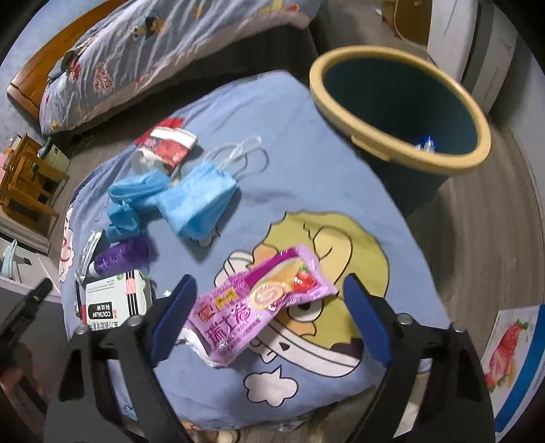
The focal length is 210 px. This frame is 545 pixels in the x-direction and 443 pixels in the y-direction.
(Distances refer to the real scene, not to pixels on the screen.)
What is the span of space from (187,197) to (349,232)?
14.6 cm

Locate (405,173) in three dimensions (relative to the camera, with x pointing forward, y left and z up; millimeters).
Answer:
(182, -142, 52)

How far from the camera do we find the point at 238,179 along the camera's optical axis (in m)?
0.211

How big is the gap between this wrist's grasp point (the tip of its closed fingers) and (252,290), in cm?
3.0

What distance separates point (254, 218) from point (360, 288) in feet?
0.404

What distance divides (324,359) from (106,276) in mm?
253

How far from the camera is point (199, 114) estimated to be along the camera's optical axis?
26.8cm

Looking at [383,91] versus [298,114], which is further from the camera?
[383,91]

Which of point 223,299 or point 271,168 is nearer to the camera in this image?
point 223,299

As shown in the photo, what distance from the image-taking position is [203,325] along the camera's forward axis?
13.0 cm

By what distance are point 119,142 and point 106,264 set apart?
87.1 cm

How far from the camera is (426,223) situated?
365 millimetres

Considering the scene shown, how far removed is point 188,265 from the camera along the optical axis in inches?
7.63

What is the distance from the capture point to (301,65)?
1.274 ft

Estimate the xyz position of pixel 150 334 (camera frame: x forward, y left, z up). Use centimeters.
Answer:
(6.3, 4.6, -4.3)

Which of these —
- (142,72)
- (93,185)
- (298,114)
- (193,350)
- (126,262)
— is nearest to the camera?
(193,350)

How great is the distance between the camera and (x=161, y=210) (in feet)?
0.572

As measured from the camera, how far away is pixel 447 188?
376 mm

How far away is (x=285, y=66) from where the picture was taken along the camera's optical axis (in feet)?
1.300

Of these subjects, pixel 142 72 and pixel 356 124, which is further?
pixel 142 72

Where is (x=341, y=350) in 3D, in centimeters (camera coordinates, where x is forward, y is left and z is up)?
(13.5, -5.6, -9.9)

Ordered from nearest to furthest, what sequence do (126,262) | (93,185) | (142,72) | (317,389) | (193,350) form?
(317,389) → (193,350) → (126,262) → (93,185) → (142,72)

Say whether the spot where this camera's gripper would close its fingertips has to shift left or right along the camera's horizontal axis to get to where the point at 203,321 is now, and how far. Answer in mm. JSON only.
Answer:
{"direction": "left", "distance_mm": 48}

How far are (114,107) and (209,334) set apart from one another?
38.99 inches

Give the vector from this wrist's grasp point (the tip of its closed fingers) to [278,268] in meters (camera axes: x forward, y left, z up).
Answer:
(0.030, -0.006, 0.002)

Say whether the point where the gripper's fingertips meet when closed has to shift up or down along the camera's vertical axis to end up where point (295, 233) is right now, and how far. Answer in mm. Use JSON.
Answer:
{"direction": "up", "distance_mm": 27}

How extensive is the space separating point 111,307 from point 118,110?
931 mm
